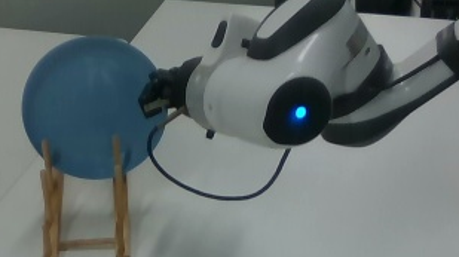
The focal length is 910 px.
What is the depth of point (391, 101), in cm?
95.2
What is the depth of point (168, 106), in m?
1.102
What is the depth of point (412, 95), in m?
0.950
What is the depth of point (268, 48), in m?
0.923
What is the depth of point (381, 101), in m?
0.950
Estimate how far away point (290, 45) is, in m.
0.912
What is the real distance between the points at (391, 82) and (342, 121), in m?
0.063
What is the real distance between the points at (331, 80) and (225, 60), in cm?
13.9
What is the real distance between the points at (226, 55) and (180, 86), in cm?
8.0
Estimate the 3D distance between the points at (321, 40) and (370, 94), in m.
0.087
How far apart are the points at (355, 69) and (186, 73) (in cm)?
20.5
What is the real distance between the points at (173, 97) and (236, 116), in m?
0.170
